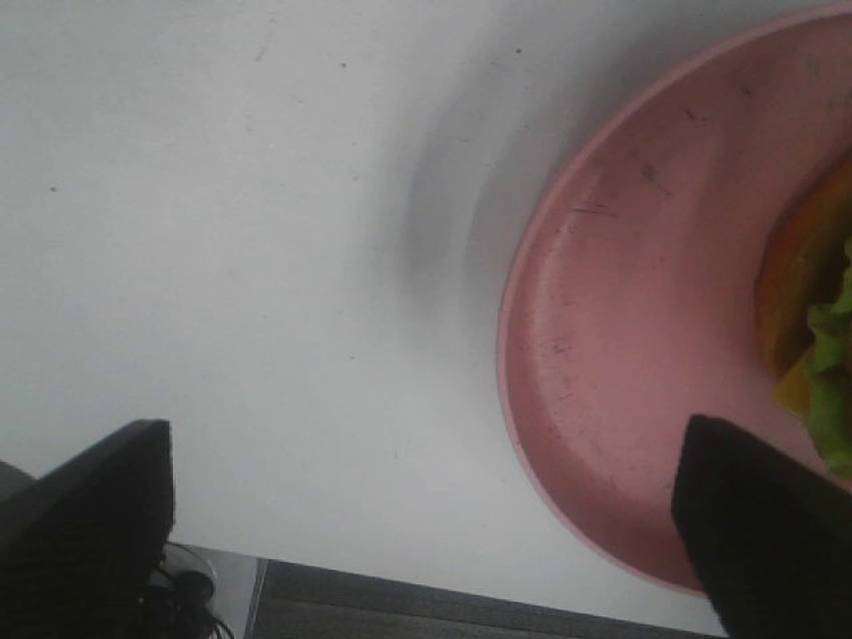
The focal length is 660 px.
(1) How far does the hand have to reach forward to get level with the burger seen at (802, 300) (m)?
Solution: 0.086 m.
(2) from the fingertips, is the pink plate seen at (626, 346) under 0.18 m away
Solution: Yes.
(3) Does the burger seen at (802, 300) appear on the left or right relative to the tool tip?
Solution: Right.
